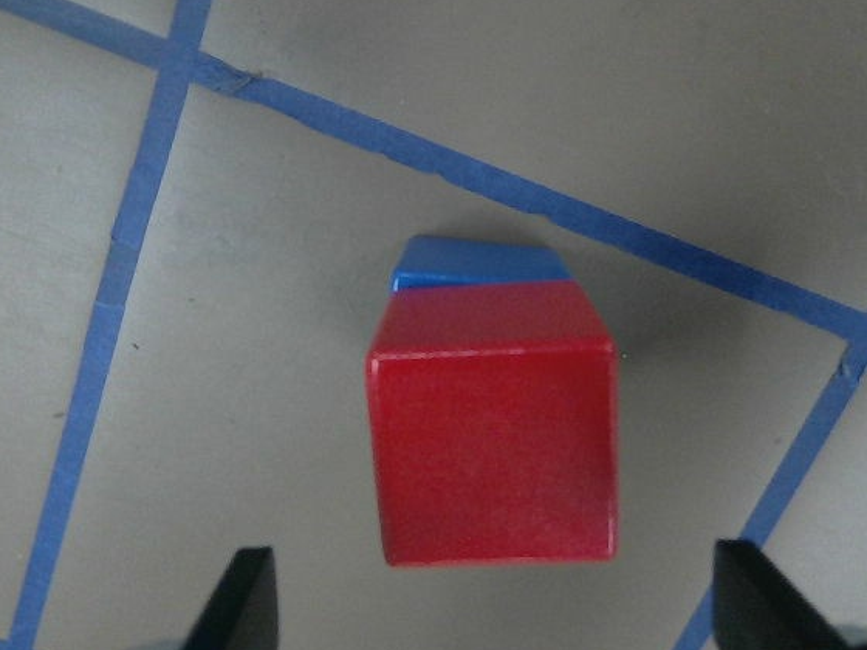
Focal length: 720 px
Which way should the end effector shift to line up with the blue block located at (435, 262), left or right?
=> Left
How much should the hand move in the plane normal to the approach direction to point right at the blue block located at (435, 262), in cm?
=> 1 cm to the left, then 6 cm up
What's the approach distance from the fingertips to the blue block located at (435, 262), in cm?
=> 5 cm
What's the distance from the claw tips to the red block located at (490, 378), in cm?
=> 5 cm
